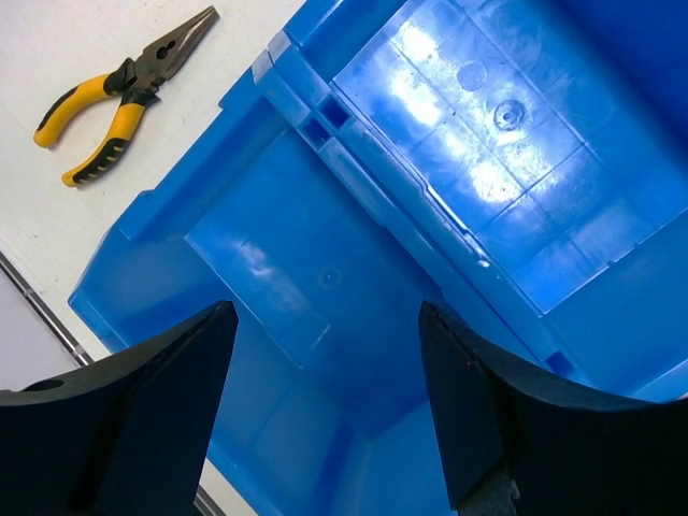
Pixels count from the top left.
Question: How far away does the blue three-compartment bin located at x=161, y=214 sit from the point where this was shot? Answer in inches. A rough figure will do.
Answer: 10 in.

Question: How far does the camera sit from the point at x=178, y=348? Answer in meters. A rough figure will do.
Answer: 0.10 m.

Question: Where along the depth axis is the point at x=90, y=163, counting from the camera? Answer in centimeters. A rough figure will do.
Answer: 30 cm.

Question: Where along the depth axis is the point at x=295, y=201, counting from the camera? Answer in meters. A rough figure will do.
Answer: 0.29 m.

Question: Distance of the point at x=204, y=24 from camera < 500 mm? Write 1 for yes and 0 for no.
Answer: 1

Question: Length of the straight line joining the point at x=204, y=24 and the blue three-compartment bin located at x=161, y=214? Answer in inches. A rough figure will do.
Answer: 5 in.

